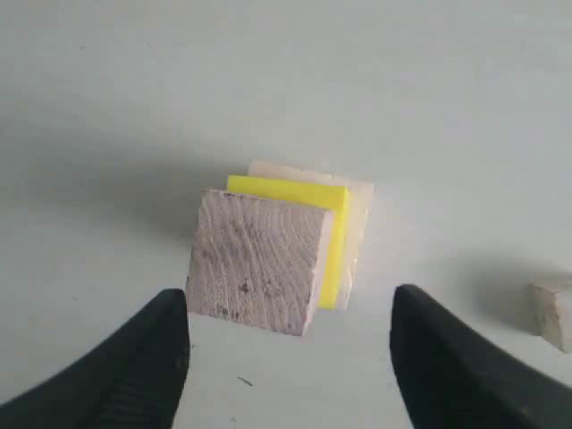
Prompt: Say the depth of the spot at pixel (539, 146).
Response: 0.328 metres

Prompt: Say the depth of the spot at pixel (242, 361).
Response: 0.363 metres

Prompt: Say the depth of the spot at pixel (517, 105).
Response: 0.331 metres

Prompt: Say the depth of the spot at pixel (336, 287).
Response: 0.220 metres

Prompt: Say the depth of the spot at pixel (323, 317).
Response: 0.352 metres

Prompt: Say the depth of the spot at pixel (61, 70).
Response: 0.398 metres

